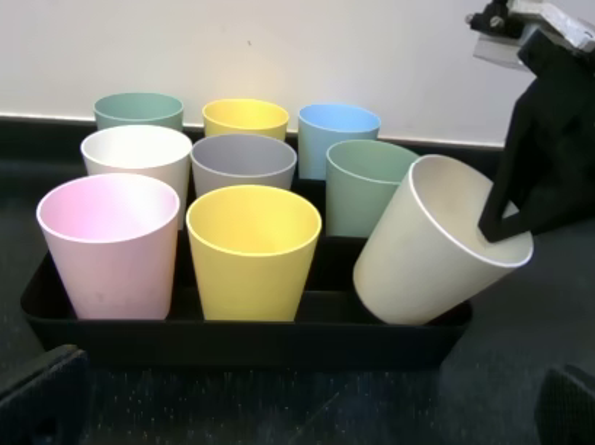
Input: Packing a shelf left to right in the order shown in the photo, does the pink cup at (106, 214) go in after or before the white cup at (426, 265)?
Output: before
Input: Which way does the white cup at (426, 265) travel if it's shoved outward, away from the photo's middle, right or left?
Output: right
